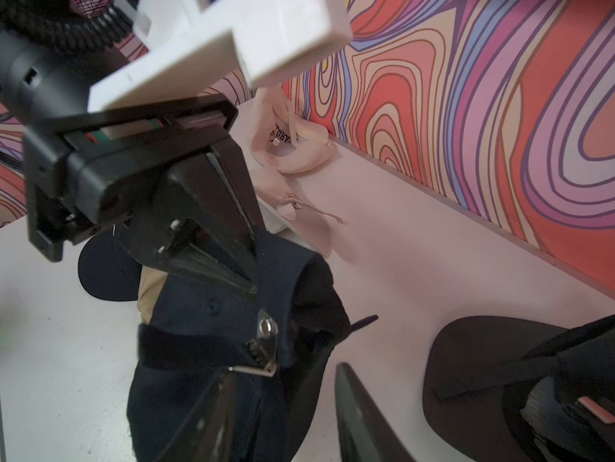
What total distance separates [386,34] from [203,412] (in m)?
0.576

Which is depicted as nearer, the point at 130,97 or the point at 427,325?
the point at 130,97

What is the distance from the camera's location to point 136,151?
91 mm

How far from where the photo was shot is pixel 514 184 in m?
0.454

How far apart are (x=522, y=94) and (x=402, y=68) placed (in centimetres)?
18.8

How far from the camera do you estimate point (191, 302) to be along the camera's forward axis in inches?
5.76

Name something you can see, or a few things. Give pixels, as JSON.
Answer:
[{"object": "buckle", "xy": [265, 347]}]

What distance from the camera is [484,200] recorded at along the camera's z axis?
1.644 ft

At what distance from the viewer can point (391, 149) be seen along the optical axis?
1.915 feet

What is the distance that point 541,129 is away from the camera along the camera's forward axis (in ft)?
1.295

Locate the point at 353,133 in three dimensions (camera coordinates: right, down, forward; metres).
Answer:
(0.107, -0.220, 0.636)

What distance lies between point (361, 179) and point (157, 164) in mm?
499

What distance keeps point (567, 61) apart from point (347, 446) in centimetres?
47.8

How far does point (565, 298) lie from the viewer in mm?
407

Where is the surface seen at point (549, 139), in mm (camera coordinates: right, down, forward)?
(339, -121, 394)

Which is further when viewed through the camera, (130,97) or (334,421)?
(334,421)

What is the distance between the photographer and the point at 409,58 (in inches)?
18.37

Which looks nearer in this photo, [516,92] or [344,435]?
[344,435]
